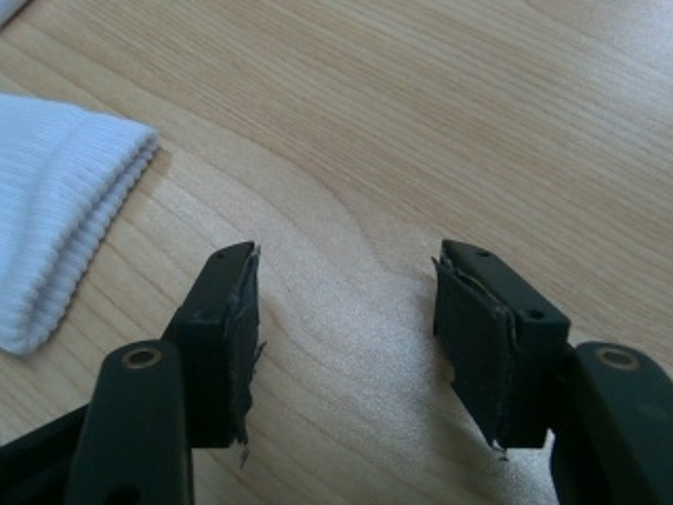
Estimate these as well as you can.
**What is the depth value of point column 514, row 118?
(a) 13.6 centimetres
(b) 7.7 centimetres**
a

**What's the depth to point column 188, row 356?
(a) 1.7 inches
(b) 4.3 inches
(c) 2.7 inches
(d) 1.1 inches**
c

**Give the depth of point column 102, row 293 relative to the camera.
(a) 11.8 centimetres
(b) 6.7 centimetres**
a

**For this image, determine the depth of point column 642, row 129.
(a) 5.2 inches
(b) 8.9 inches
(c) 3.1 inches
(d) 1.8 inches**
a

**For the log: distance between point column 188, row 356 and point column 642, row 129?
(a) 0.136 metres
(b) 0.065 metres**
a

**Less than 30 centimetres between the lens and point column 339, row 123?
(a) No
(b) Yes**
b

